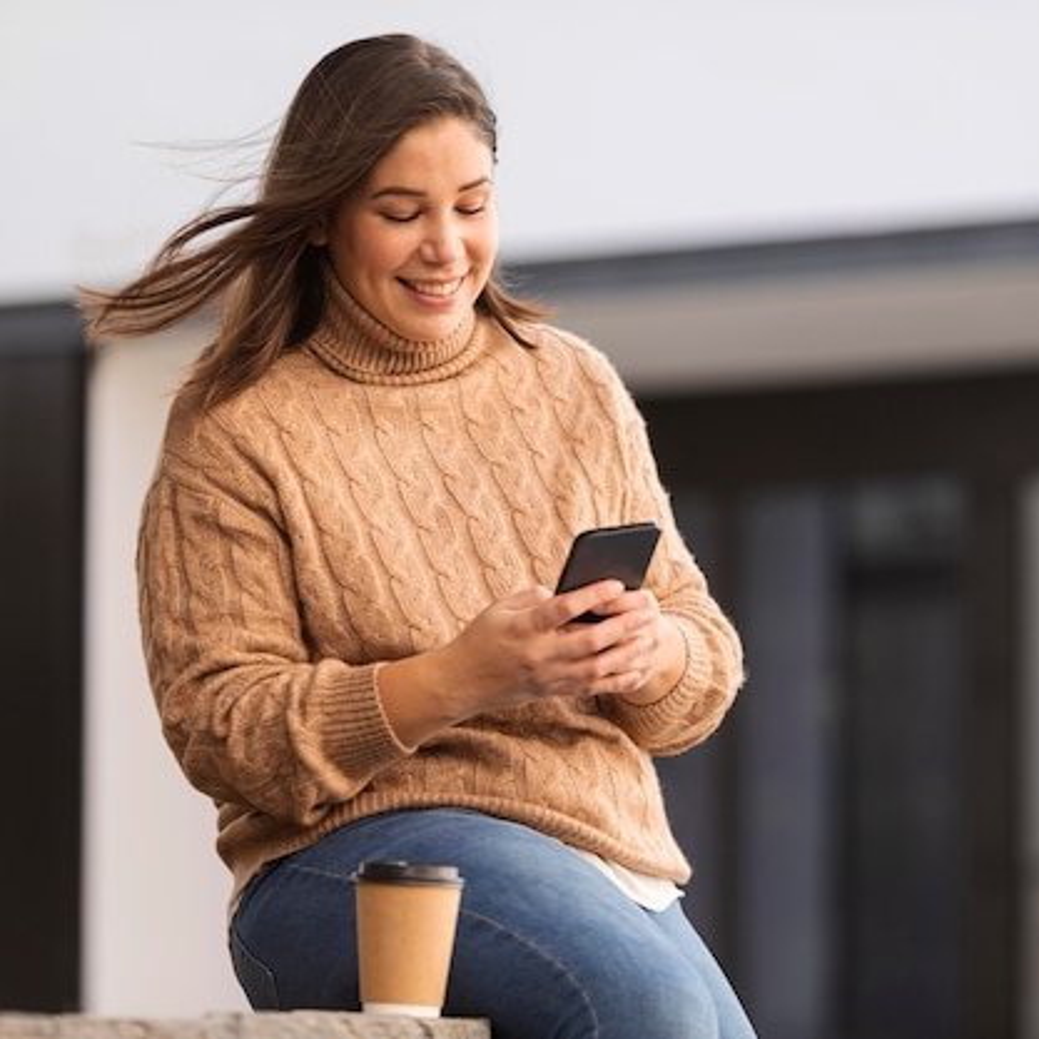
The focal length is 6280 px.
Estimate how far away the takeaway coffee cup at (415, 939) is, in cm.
450.5
